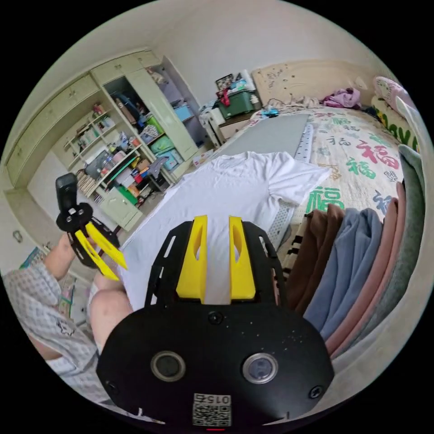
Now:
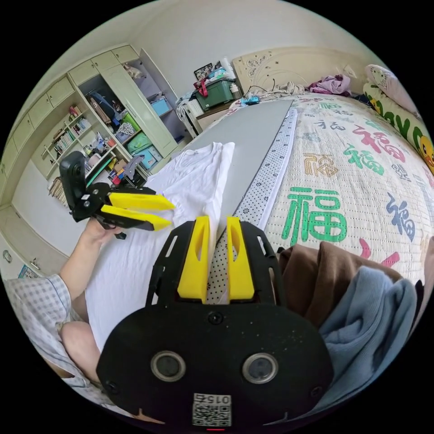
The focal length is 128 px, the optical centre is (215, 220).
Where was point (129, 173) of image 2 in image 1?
[154, 172]
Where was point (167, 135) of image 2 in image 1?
[188, 140]
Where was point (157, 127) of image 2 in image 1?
[180, 131]
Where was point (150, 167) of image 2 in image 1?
[172, 168]
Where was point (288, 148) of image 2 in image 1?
[307, 159]
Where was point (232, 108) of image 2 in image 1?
[253, 119]
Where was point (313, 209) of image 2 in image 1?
[323, 198]
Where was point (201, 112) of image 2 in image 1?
[223, 121]
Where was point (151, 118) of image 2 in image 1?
[173, 123]
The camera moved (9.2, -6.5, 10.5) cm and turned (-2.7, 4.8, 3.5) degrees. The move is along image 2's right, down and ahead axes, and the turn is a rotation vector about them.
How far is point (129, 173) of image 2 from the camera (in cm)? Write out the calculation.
In image 1: (154, 172)
Lens distortion: too large to triangulate
Estimated depth ≈ 134.3 cm
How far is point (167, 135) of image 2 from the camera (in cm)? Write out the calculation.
In image 1: (188, 140)
Lens distortion: too large to triangulate
Estimated depth ≈ 201.9 cm
